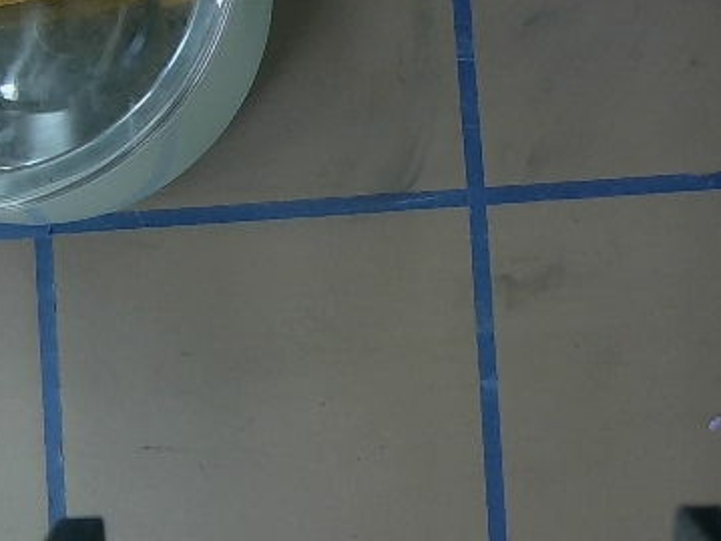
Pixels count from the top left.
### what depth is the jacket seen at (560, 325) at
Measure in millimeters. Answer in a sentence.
I don't see the jacket anywhere in the frame.

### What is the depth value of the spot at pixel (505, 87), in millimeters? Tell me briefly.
Around 508 mm.

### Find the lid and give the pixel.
(51, 89)

